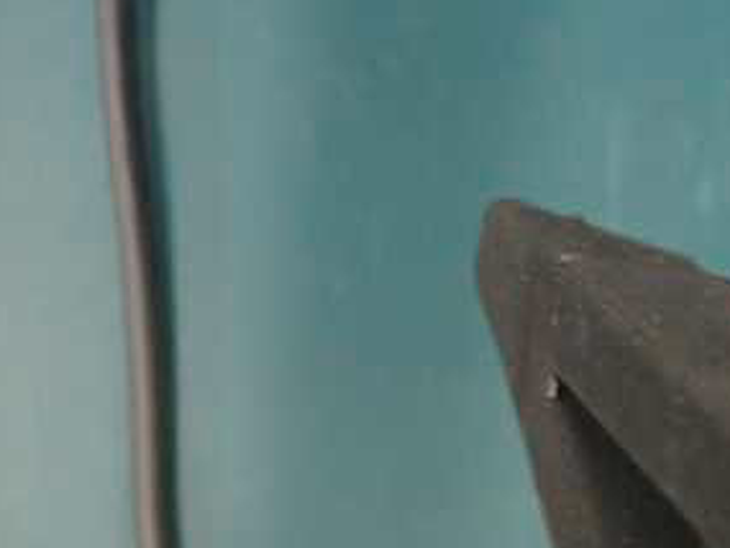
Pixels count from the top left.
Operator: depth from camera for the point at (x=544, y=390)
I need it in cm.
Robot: 13.8 centimeters.
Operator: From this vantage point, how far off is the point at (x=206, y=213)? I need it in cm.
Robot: 23.3 centimeters.
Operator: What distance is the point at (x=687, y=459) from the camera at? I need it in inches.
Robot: 4.2 inches.
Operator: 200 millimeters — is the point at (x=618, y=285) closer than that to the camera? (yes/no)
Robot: Yes.
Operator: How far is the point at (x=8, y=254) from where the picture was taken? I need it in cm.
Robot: 23.4 centimeters.
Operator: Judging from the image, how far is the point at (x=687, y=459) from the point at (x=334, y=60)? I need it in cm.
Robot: 12.8 centimeters.
